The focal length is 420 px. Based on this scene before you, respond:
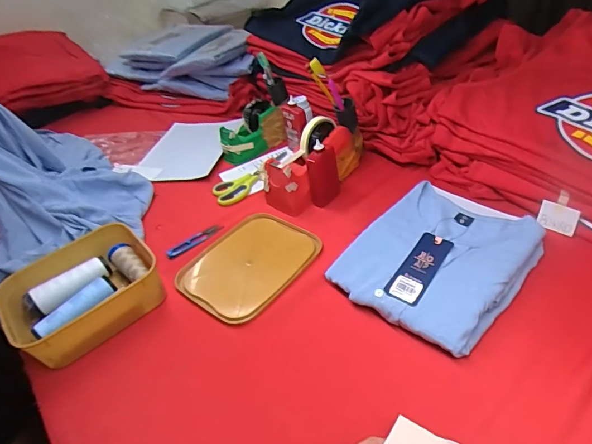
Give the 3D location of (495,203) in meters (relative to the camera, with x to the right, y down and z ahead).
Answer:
(0.333, -0.030, 0.683)

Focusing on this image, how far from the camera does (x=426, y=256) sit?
0.56m

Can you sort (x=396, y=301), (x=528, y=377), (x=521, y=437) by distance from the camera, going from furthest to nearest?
1. (x=396, y=301)
2. (x=528, y=377)
3. (x=521, y=437)

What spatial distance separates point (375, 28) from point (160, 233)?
52.1 cm

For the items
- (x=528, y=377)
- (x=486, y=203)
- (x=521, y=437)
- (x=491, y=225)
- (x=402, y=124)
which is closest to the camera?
(x=521, y=437)

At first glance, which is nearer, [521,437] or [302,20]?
[521,437]

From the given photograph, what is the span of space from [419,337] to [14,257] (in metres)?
0.65

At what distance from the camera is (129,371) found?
0.56 metres

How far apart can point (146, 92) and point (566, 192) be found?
43.70 inches

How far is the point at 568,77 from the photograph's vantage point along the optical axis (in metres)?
0.66

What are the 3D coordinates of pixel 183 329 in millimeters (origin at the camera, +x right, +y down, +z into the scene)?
(-149, 143, 579)

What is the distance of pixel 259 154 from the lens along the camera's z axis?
36.17 inches

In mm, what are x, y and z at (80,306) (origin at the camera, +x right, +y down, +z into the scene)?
(-302, 119, 623)

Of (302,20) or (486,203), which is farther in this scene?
(302,20)

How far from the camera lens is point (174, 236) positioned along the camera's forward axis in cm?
75.0

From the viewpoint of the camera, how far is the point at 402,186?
30.09 inches

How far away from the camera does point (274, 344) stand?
0.55m

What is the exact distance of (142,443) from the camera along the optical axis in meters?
0.49

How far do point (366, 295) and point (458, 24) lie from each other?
564mm

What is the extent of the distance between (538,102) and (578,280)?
0.29m

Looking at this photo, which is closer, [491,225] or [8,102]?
[491,225]

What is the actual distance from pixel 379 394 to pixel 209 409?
0.20m

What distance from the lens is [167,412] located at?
0.51 metres
